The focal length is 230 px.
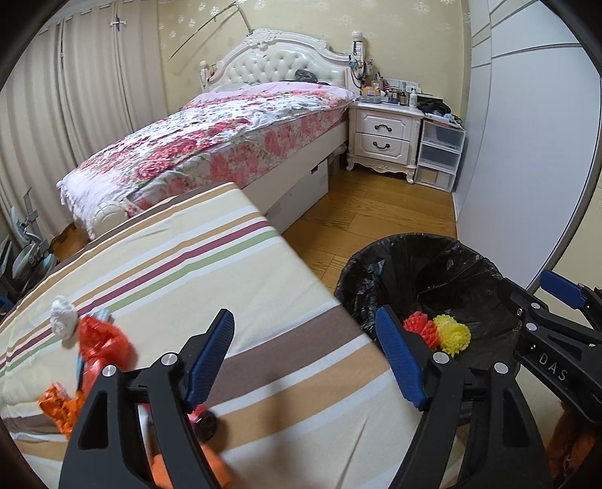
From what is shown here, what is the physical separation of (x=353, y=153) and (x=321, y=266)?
1032mm

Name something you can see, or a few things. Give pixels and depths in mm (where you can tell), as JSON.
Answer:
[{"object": "white crumpled wad", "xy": [63, 319]}, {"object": "orange wrapper", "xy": [60, 408]}, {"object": "red plastic wrapper", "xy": [102, 344]}, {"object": "striped table", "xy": [233, 271], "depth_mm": 196}]

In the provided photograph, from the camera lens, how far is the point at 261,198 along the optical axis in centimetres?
89.3

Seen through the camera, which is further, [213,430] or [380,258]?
[380,258]

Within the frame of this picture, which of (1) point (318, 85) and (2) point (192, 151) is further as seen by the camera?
(1) point (318, 85)

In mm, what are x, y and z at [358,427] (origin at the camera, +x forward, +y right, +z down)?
(104, 32, 102)

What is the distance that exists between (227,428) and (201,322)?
84 mm

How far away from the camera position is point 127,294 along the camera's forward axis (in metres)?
0.182

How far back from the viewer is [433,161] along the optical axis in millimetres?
1406

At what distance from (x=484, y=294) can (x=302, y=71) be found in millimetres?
2090

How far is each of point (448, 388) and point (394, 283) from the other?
10.54 inches

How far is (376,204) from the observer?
4.517 ft

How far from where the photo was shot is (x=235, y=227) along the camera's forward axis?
0.239m

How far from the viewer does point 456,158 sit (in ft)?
4.253

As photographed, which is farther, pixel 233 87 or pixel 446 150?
pixel 233 87

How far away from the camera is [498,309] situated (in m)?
0.243

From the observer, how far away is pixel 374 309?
0.272 metres

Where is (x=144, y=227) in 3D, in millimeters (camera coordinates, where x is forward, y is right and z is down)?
(263, -222, -36)
